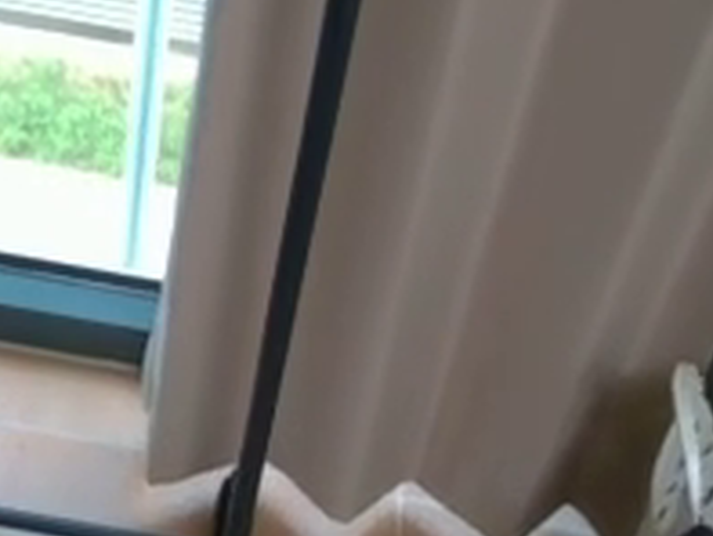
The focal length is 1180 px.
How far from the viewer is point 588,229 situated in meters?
1.05

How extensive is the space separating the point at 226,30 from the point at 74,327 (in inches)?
20.89

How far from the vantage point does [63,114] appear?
4.296ft

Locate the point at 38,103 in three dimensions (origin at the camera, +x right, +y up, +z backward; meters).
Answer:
(-0.357, 0.183, -1.305)

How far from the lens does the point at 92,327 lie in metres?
1.34

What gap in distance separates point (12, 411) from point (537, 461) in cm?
56.9

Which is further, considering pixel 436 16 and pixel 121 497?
pixel 121 497

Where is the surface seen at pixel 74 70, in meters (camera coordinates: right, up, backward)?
(-0.310, 0.214, -1.283)

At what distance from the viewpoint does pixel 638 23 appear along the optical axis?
970mm

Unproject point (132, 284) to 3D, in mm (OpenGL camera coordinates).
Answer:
(-273, -19, -1406)

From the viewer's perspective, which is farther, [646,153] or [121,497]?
[121,497]

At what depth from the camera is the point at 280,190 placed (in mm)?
1050

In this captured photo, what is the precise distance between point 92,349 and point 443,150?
55.9 cm

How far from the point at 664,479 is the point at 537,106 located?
329 mm

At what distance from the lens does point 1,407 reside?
1.28 meters

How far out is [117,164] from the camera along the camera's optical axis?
1338 mm

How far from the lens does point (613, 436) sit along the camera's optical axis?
1.22 metres

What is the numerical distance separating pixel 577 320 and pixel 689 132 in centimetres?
19.9

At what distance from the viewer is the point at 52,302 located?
1.34 meters

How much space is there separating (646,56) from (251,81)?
0.31 meters
